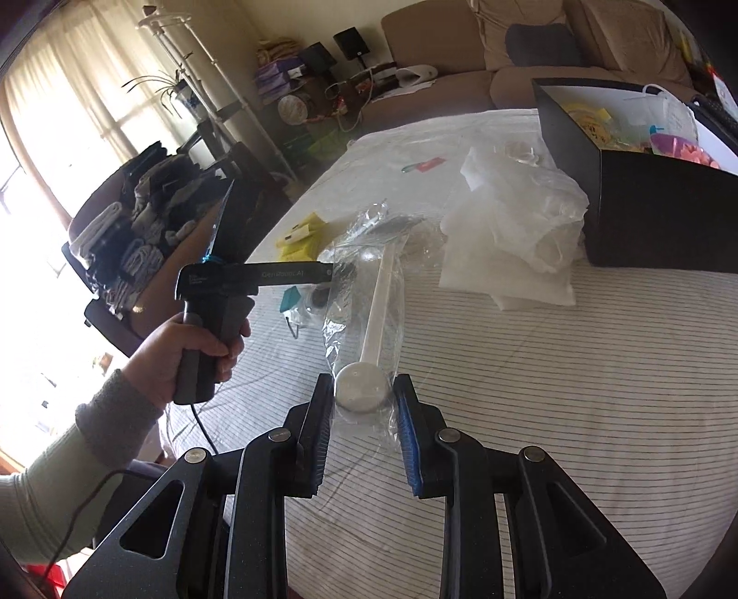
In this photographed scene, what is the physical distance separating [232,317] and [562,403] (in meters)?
0.269

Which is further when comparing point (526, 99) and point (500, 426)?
point (526, 99)

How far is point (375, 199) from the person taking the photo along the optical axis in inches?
18.27

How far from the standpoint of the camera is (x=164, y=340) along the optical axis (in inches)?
7.40

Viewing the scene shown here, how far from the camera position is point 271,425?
0.266 m

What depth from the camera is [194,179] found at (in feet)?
3.006

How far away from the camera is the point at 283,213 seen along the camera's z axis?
3.553ft

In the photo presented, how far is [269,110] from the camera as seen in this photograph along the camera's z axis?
1.563 m

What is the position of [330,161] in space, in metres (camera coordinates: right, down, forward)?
(-0.182, -0.806, 1.430)

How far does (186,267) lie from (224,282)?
1.35 inches

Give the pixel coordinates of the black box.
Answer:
[646, 217]

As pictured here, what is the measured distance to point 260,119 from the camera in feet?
3.790

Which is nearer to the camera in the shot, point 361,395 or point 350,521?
point 361,395

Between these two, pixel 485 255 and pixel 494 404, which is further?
pixel 485 255

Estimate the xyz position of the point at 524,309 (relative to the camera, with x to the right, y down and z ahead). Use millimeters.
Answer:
(145, 3, 224)

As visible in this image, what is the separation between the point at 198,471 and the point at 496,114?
71.7 cm

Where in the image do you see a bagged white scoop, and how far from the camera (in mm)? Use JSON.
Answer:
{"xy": [365, 390], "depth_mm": 112}

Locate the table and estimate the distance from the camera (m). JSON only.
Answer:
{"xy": [577, 392], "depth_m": 0.161}

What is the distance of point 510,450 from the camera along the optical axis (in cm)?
16.3

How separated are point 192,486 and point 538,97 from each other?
580 millimetres
